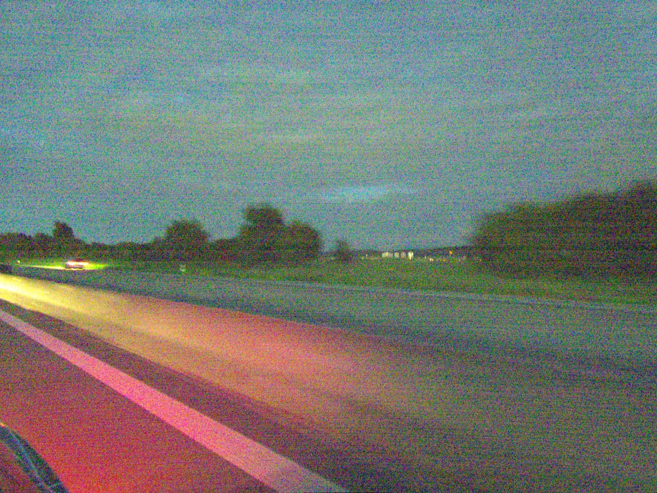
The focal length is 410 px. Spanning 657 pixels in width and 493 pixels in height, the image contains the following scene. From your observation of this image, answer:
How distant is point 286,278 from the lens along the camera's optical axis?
35328mm

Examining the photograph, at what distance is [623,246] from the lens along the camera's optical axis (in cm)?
2148

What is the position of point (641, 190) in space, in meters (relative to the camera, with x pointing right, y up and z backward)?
(16.69, 2.88, -21.13)

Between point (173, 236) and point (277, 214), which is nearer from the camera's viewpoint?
point (277, 214)

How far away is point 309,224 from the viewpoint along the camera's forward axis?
138 ft

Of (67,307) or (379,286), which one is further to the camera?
(379,286)

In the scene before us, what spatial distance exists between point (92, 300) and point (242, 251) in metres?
38.4

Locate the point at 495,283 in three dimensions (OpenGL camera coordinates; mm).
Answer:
(9685, -2090, -23439)

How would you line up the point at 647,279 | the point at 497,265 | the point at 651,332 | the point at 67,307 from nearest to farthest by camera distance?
the point at 651,332, the point at 67,307, the point at 647,279, the point at 497,265

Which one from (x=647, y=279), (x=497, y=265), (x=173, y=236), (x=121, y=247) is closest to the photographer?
(x=647, y=279)

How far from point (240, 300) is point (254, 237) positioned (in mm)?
34882

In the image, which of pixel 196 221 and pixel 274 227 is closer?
pixel 274 227

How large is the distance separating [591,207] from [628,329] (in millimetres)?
21662

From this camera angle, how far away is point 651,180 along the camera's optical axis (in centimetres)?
2145

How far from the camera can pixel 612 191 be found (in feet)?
72.0

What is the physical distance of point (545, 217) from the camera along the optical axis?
23.9 meters

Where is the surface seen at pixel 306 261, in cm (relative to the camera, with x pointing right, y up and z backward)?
(-215, -145, -3977)

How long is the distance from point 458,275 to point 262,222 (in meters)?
24.9

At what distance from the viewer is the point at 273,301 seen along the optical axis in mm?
9538

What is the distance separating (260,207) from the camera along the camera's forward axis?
4713 centimetres

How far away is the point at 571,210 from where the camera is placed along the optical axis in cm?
2341

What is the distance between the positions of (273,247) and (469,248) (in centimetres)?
2147

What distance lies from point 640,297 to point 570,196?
7.72 metres
